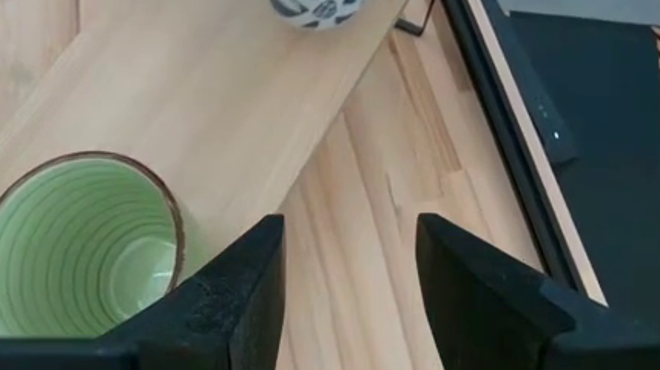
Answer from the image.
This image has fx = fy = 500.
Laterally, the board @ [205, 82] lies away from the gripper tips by eight centimetres left.
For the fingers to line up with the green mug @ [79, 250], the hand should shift thirteen centimetres left.
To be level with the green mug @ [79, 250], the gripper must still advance thirteen centimetres.
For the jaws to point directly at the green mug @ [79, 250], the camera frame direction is down.
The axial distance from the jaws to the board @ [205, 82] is twenty-five centimetres.
